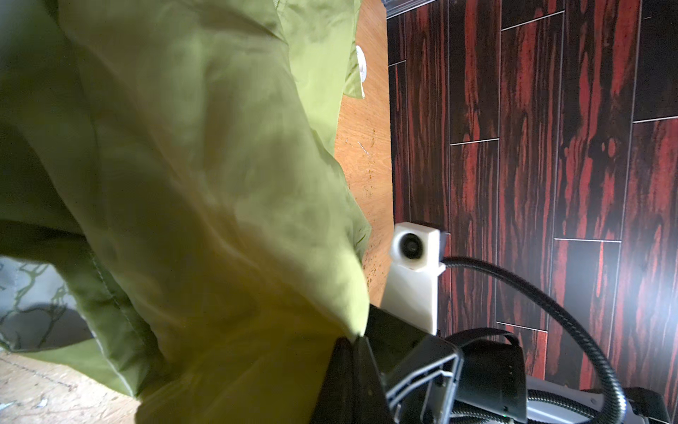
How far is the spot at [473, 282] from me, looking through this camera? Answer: ~66.3cm
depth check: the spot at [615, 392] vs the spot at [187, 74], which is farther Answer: The spot at [615, 392]
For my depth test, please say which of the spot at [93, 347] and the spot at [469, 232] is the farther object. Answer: The spot at [469, 232]
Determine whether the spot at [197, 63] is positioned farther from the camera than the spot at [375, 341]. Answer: No
